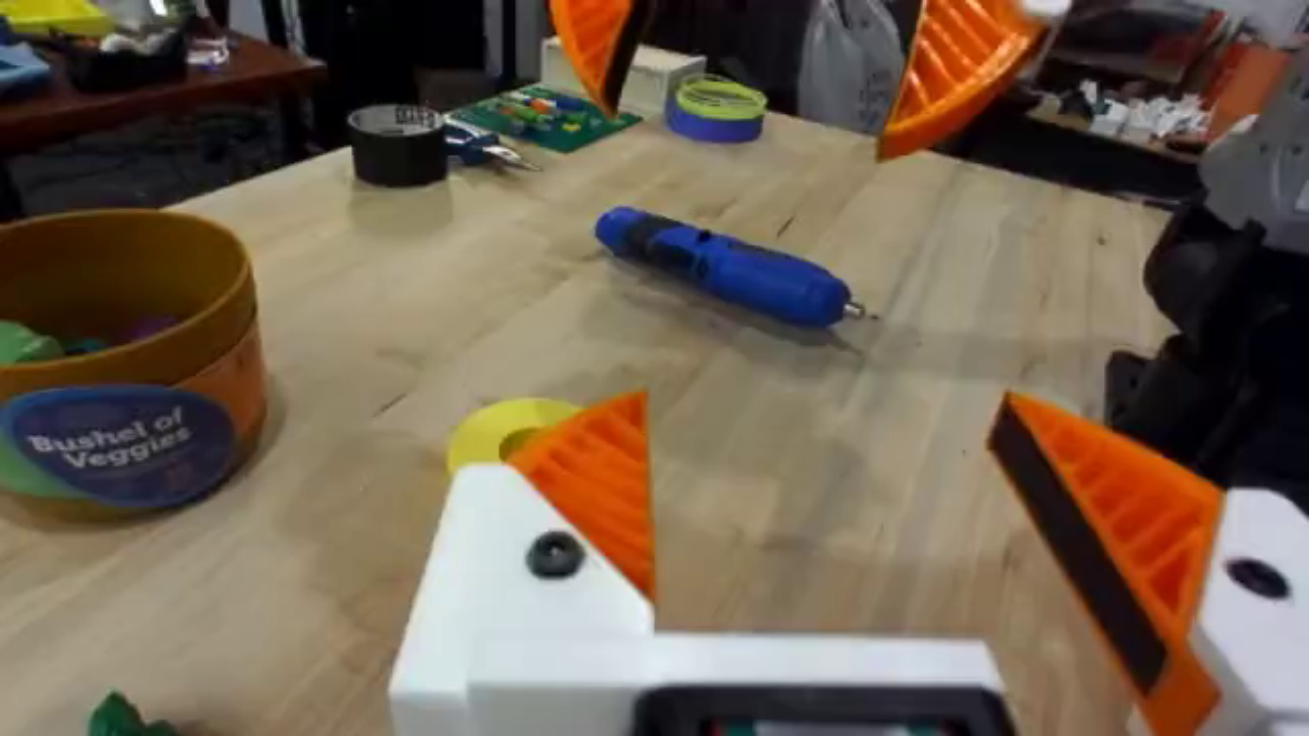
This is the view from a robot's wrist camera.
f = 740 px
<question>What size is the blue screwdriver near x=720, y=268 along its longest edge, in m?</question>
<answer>The physical length of the blue screwdriver near x=720, y=268 comes to roughly 0.218 m.</answer>
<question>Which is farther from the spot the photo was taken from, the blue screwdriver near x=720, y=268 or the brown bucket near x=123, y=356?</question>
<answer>When the blue screwdriver near x=720, y=268 and the brown bucket near x=123, y=356 are compared by camera distance, the farther is the blue screwdriver.</answer>
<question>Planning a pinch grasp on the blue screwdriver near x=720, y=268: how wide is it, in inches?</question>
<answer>To grasp the blue screwdriver near x=720, y=268, the gripper must open about 1.8 in.</answer>
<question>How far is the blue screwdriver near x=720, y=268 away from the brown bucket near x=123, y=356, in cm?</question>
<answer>The actual distance between the blue screwdriver near x=720, y=268 and the brown bucket near x=123, y=356 is close to 36.9 cm.</answer>
